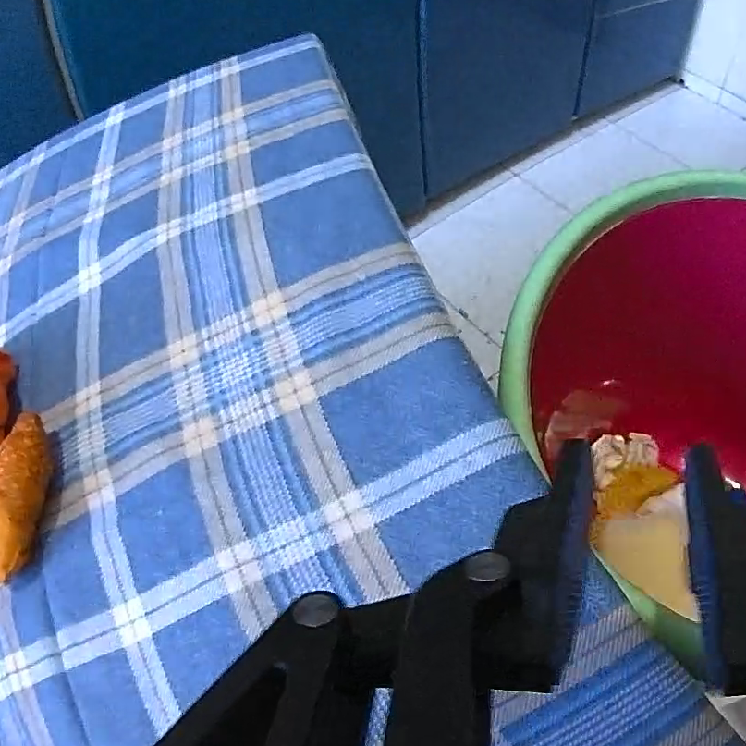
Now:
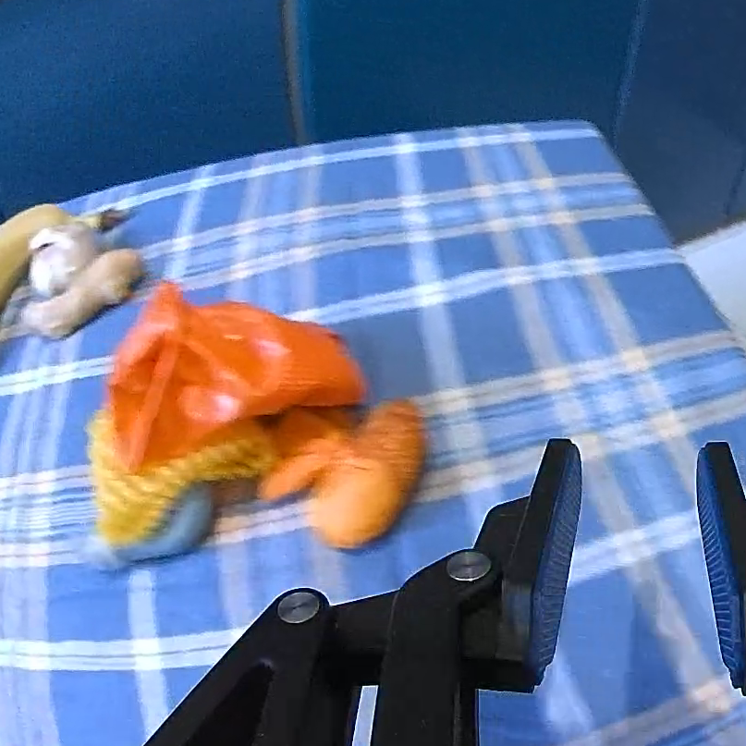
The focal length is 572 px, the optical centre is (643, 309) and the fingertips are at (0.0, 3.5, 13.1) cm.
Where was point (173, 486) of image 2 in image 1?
out of view
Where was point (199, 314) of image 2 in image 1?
out of view
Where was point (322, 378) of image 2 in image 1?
out of view
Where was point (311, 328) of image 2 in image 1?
out of view
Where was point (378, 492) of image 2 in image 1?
[1, 525]
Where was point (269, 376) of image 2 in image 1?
out of view
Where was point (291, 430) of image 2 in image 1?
out of view
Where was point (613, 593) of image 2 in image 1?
[225, 631]
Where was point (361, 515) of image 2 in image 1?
out of view
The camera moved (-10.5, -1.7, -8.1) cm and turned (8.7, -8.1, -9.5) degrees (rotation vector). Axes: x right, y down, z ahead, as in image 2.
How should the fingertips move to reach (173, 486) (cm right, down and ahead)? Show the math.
Same point in image 1: out of view, so can't triangulate
Depth by eye ≈ 14.3 cm
Right of the camera ≈ -16.6 cm
Down from the camera ≈ 6.3 cm
From the fingertips = (right, down, depth) - fingertips = (-16.6, 6.3, 14.3) - (0.0, 3.5, 13.1) = (-16.6, 2.8, 1.2) cm
Between the fingers? no
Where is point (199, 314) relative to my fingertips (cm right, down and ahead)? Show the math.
Same point in image 1: out of view, so can't triangulate
Depth by eye ≈ 15.5 cm
Right of the camera ≈ -15.5 cm
Down from the camera ≈ 0.2 cm
From the fingertips = (right, down, depth) - fingertips = (-15.5, 0.2, 15.5) - (0.0, 3.5, 13.1) = (-15.5, -3.3, 2.4) cm
Between the fingers? no
